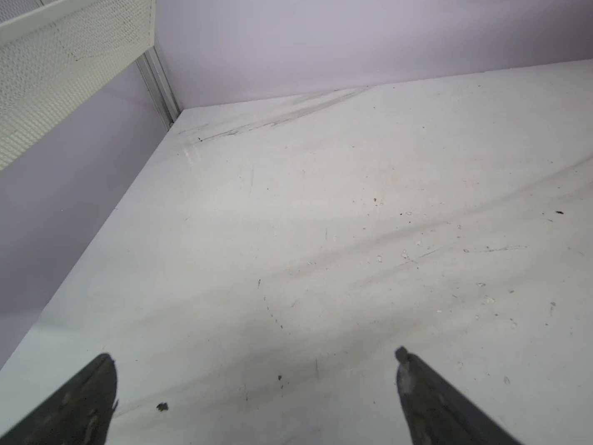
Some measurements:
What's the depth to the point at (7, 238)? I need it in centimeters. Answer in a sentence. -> From where the picture was taken, the point at (7, 238) is about 23.9 cm away.
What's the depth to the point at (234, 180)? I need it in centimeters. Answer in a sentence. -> From where the picture was taken, the point at (234, 180) is about 31.8 cm away.
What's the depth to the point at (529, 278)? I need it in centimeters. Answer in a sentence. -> From where the picture was taken, the point at (529, 278) is about 21.1 cm away.
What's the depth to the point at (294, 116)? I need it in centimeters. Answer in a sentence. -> From where the picture was taken, the point at (294, 116) is about 39.1 cm away.
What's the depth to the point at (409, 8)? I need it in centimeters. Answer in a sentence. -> From where the picture was taken, the point at (409, 8) is about 37.7 cm away.
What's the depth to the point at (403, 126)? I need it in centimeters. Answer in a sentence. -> From where the picture was taken, the point at (403, 126) is about 34.2 cm away.
